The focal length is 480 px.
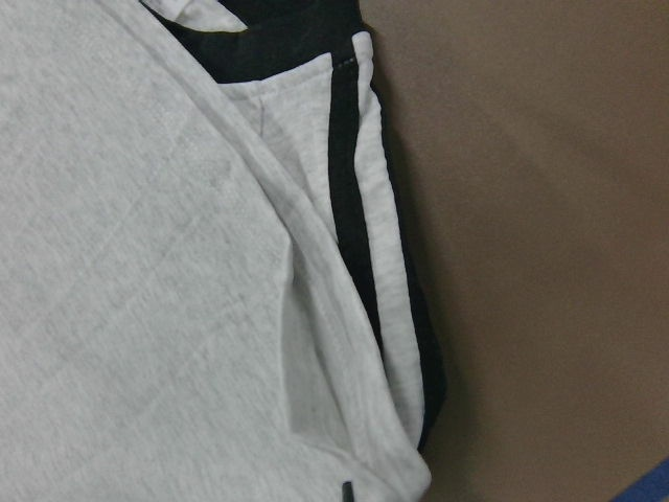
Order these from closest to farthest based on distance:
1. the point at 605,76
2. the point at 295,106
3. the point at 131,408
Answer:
1. the point at 605,76
2. the point at 295,106
3. the point at 131,408

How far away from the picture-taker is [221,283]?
206 millimetres

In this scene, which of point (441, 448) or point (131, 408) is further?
point (131, 408)

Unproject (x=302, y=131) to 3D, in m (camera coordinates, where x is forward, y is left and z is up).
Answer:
(0.195, 0.013, 0.048)

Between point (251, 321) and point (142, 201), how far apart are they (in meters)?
0.073

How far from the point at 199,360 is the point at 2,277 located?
112mm

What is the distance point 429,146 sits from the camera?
0.600 feet

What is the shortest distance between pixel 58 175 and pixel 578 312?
230mm

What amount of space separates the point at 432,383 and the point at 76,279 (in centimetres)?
16.6

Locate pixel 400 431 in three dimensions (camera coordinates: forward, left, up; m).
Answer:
(0.198, -0.027, -0.074)

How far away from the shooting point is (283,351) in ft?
0.655

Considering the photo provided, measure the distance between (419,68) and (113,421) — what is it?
0.666 feet

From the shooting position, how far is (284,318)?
199 millimetres

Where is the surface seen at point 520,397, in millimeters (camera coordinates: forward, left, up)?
(178, -68, -55)

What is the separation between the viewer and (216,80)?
8.01 inches

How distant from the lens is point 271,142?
0.651 ft

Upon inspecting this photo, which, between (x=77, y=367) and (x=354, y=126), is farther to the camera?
(x=77, y=367)

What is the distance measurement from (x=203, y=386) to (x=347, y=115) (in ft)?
0.425

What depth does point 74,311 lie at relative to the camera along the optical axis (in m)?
0.225

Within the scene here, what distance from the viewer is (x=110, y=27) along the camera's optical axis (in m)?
0.216

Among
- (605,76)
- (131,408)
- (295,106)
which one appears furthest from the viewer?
(131,408)

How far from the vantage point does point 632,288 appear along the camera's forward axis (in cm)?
16.7

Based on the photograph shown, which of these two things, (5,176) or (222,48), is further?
(5,176)
